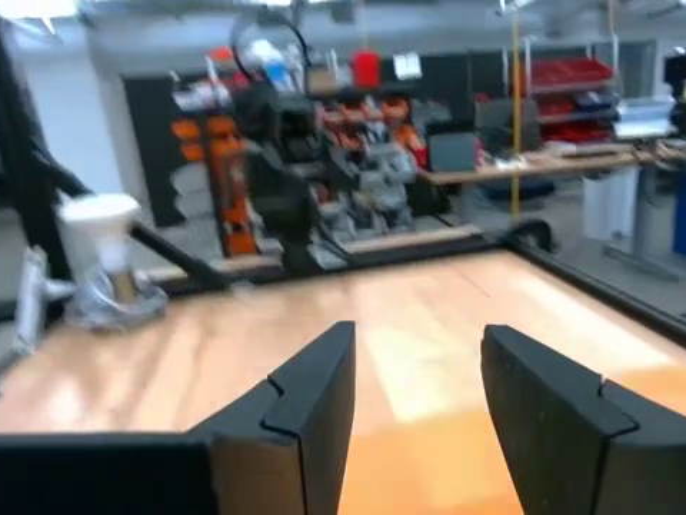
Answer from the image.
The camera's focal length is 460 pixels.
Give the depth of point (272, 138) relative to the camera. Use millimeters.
576 mm.

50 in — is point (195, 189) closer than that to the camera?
No.

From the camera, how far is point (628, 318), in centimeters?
50.9 cm.

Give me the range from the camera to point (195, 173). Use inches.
107.9 in.

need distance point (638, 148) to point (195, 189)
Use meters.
2.548 m.

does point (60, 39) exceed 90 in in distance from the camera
Yes.

